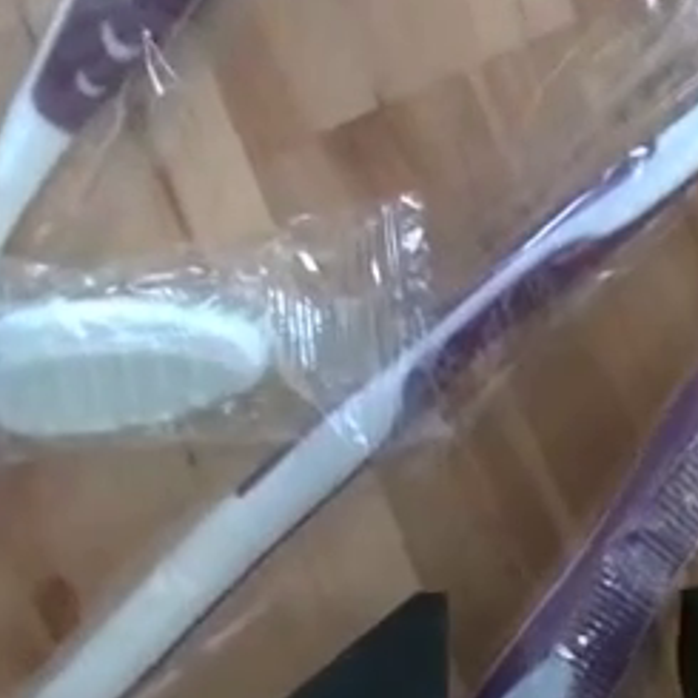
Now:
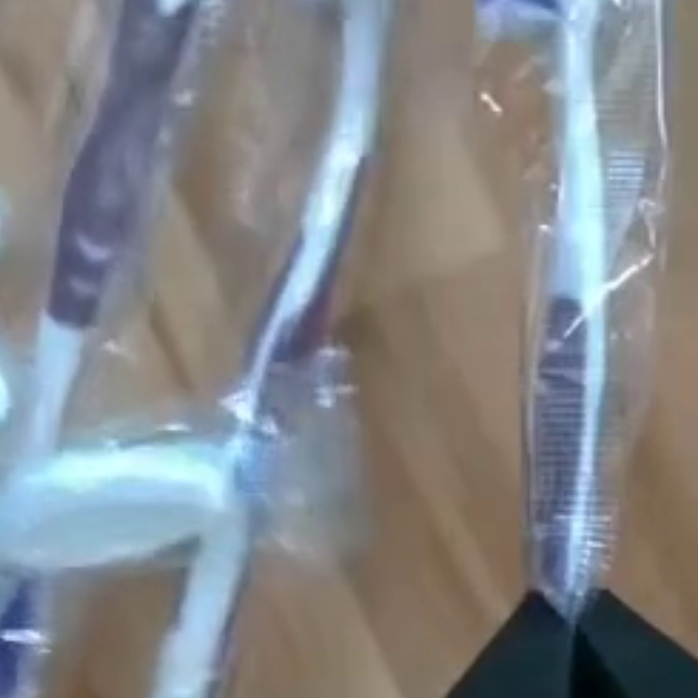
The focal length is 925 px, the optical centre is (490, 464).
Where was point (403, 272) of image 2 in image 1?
[445, 53]
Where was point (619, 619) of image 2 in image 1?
on the gripper
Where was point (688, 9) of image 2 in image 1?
out of view
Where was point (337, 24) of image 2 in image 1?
out of view
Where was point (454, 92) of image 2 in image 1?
out of view
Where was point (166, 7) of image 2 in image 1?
out of view
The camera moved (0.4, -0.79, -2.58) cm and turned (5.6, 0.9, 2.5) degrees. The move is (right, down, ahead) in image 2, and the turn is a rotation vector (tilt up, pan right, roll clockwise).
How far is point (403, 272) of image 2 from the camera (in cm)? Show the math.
Same point in image 1: (445, 53)
Lens distortion: small
With the camera's turn undone = (445, 53) rotated by (-5.6, -0.9, -2.5) degrees = (417, 159)
Parallax in y = 159 − 272 = -113 px
Pixels from centre = 159 − 464 = -305 px
Depth = (focal length × move down − pixels from centre × move ahead) ÷ parallax = (925 × (-0.79) − (-305) × (-2.58)) ÷ (-113) = (-730.75 − 786.9) ÷ (-113) = -1517.65 ÷ (-113) = 13.4 cm
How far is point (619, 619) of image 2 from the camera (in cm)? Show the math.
Same point in image 1: it moves with the camera, so can't triangulate
Estimated depth ≈ 9.4 cm
